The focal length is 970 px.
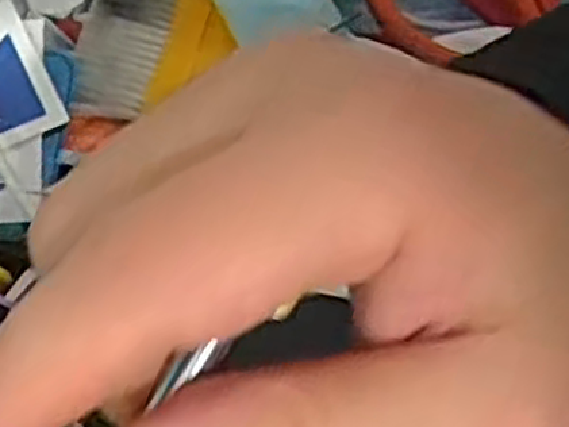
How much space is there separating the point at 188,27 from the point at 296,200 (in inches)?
8.89

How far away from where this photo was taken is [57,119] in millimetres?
321

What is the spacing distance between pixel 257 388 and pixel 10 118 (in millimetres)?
199

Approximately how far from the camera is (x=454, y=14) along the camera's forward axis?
0.392 meters

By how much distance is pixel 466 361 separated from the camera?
154 mm

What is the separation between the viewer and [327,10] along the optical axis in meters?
0.355

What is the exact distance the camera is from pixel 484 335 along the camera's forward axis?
6.10 inches

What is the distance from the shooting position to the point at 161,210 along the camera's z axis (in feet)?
0.461

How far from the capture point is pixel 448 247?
0.476ft

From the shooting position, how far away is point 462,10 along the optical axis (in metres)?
0.393

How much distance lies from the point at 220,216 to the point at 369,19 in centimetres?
24.9

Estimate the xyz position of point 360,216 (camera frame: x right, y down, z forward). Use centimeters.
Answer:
(1.0, 0.0, 13.9)

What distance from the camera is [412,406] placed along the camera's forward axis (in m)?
0.153

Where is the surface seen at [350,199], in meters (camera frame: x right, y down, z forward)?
(0.009, -0.002, 0.138)

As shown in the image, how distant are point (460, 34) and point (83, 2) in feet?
0.474

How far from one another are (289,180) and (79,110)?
0.214 metres

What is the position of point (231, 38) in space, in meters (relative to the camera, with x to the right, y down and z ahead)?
(-0.019, -0.063, 0.348)
